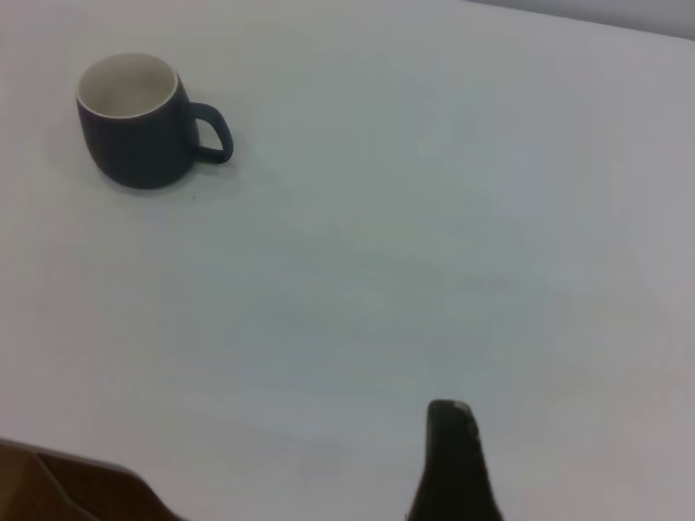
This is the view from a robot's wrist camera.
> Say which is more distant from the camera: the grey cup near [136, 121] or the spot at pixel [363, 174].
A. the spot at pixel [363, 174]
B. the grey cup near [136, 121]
A
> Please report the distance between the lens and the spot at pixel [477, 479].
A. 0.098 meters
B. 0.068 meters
A
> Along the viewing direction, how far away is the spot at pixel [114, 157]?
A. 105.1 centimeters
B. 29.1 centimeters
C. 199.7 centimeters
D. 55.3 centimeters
D
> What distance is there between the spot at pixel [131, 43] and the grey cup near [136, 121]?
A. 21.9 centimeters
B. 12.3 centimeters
A
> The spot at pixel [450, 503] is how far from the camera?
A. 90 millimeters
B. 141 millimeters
A
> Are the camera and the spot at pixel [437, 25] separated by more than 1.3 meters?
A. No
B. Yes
A
